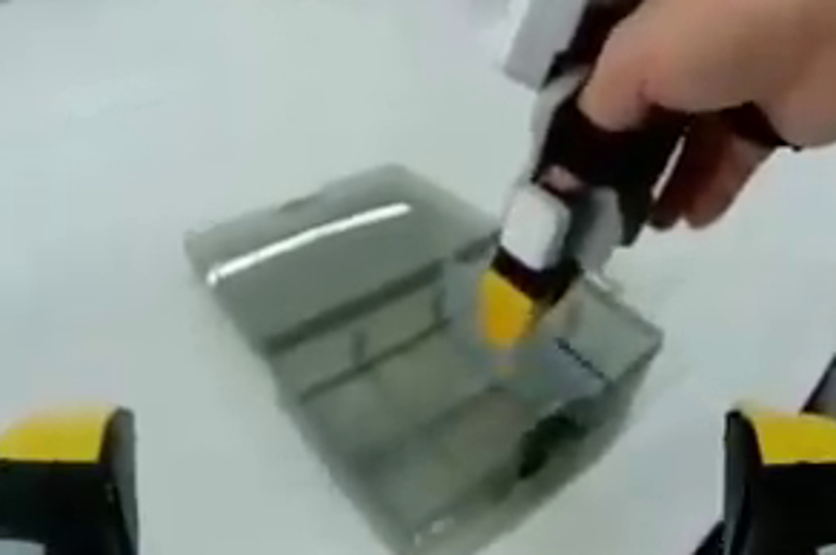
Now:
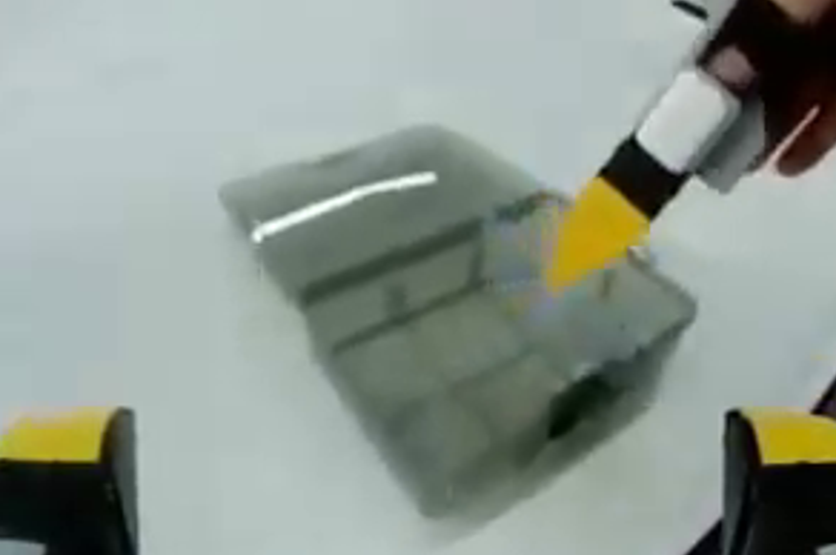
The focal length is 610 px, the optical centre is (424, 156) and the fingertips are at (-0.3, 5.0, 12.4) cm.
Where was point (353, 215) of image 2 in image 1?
[311, 256]
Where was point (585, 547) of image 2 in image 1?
out of view
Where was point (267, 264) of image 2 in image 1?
[230, 312]
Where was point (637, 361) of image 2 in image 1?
[604, 396]
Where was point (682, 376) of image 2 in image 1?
[653, 406]
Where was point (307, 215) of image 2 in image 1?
[263, 257]
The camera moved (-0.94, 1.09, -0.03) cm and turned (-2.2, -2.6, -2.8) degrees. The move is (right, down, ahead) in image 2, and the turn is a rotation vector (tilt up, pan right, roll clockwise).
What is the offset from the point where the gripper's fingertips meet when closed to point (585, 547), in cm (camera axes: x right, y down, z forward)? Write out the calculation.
Match in image 1: out of view, so can't triangulate
Depth ≈ 21.5 cm
Right of the camera ≈ 6.9 cm
Down from the camera ≈ 16.8 cm
Offset = (right, down, depth) - fingertips = (6.9, 16.8, 21.5) - (-0.3, 5.0, 12.4) = (7.2, 11.8, 9.1) cm
Is that point where the fingertips would close? no
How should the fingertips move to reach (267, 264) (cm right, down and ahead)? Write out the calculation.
Match in image 1: (230, 312)
Lens distortion: too large to triangulate
Depth ≈ 30.7 cm
Right of the camera ≈ -8.2 cm
Down from the camera ≈ 5.7 cm
Offset = (right, down, depth) - fingertips = (-8.2, 5.7, 30.7) - (-0.3, 5.0, 12.4) = (-7.9, 0.7, 18.3) cm
Is that point where the fingertips would close? no
